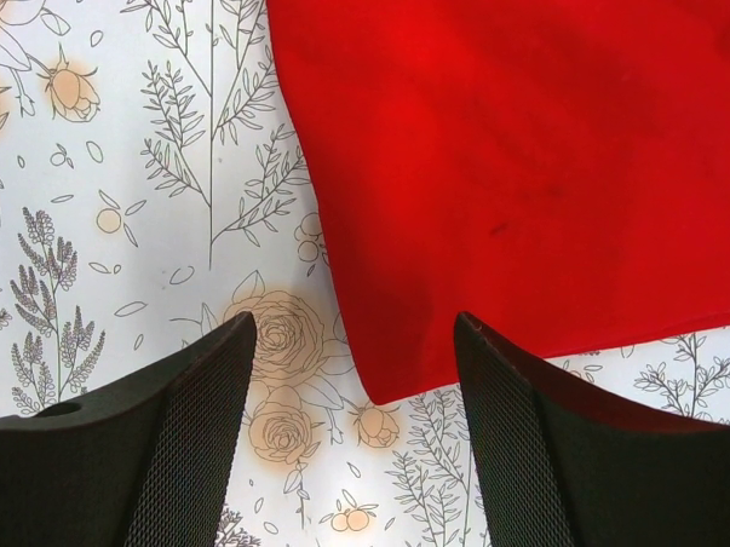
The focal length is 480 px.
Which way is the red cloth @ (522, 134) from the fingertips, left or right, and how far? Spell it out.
Right six centimetres.
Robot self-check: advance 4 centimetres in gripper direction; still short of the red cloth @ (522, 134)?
Yes.
